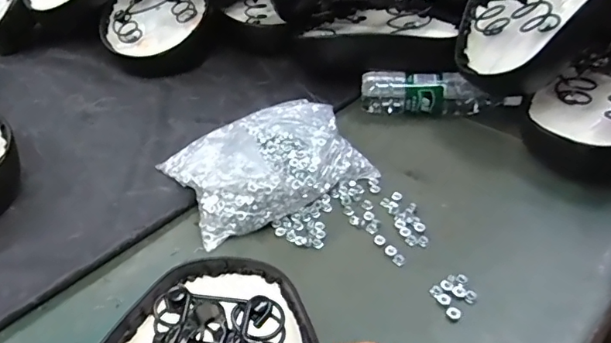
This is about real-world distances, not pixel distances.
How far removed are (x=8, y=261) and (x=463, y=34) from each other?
683 mm

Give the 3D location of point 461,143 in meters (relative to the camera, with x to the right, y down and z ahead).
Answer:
(0.217, -0.042, 0.710)

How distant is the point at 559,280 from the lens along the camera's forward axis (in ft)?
1.75

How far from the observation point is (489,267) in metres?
0.55

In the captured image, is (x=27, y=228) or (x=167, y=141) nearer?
(x=27, y=228)

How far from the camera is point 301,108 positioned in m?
0.70

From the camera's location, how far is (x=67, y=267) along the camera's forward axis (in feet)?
1.79

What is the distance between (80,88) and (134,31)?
147 mm

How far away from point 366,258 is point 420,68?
0.33 meters

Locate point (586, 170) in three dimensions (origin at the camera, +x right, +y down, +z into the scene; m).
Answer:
(0.335, -0.004, 0.625)

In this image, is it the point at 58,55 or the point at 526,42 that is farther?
the point at 58,55

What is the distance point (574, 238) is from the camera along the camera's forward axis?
1.868ft

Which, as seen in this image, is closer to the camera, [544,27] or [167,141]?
[544,27]

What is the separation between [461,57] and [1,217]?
667mm

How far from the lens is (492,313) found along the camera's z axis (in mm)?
508

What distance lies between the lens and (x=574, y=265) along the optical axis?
546mm

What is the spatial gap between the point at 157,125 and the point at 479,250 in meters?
0.49

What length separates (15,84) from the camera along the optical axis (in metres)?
0.92

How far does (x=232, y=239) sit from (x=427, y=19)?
49.2cm

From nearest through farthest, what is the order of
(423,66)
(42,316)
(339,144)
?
(42,316) → (339,144) → (423,66)

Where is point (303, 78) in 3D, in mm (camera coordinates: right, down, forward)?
(-4, -162, 825)

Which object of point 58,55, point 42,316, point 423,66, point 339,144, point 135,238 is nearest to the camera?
point 42,316

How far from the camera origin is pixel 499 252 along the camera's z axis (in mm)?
561
